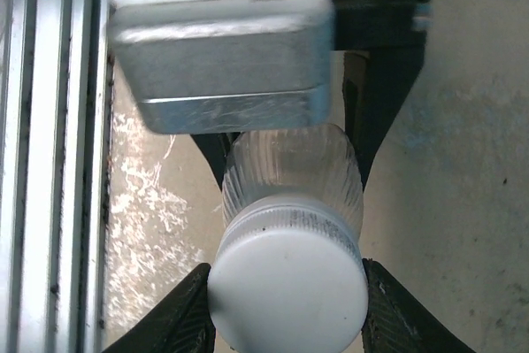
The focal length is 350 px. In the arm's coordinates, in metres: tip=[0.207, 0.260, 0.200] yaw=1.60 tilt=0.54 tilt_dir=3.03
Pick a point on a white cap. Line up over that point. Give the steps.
White cap: at (287, 283)
Going straight down, the gripper lands at: (288, 279)
Gap right in the picture ~ -0.002 m
Gap up in the picture ~ 0.003 m
Picture right, in the arm's axes = (cos(yaw), sin(yaw)) = (cos(1.60), sin(1.60)) = (-0.029, 1.000)
Picture up, in the arm's axes = (-sin(yaw), cos(yaw)) = (-1.000, -0.029)
Move = gap right * picture right + gap up * picture up = -0.002 * (-0.029, 1.000) + 0.003 * (-1.000, -0.029) = (-0.003, -0.002) m
New position = tip + move = (0.207, 0.260) + (-0.003, -0.002) = (0.204, 0.258) m
Length of the move = sqrt((-0.003)**2 + (-0.002)**2) = 0.004 m
Lined up already (within 0.02 m)? 0.004 < 0.02, so yes
